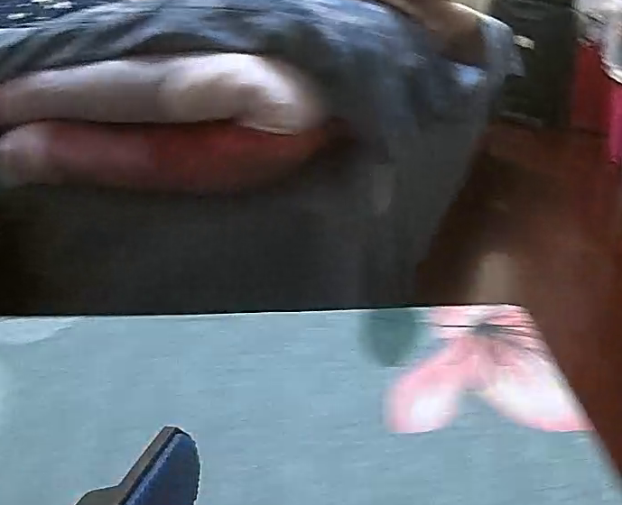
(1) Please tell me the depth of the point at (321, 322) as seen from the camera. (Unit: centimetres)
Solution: 44.9 cm
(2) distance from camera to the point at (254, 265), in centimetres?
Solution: 68.4 cm
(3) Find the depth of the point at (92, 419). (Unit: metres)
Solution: 0.358 m
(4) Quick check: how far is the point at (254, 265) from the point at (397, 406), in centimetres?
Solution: 35.7 cm
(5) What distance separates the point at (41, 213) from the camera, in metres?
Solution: 0.797 m
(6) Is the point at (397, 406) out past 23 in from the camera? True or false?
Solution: False
